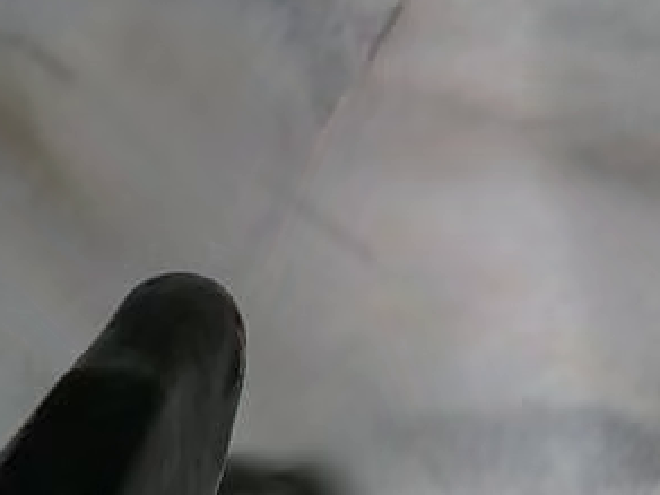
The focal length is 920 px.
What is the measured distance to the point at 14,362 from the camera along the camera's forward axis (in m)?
0.646

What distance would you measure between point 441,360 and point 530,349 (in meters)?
0.061

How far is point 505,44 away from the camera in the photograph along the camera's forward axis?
62.5 cm

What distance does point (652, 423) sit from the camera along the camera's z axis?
0.620 metres

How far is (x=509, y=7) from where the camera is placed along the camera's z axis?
2.047ft

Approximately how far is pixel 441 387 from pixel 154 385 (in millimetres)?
569

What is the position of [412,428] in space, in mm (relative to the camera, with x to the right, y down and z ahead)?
(58, 125, 634)

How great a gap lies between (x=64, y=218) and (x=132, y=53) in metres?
0.124

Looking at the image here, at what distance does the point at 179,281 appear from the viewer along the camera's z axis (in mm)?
103

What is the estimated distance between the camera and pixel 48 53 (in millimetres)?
651

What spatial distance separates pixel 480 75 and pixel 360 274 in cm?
16.0

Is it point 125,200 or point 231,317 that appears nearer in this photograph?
point 231,317

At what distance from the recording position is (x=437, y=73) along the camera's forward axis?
0.628 m

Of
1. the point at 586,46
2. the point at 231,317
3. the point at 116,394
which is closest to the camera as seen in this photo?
the point at 116,394

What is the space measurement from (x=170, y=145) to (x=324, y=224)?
0.394 ft

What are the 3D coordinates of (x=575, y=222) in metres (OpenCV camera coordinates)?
(0.170, -0.017, 0.623)

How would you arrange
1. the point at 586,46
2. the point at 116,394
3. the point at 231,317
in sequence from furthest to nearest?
the point at 586,46
the point at 231,317
the point at 116,394

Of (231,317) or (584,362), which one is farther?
(584,362)

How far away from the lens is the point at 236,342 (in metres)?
0.103

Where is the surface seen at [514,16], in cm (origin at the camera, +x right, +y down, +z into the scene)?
(12.8, -15.9, 62.4)

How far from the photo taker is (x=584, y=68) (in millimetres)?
621

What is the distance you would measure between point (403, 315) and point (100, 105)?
257 millimetres
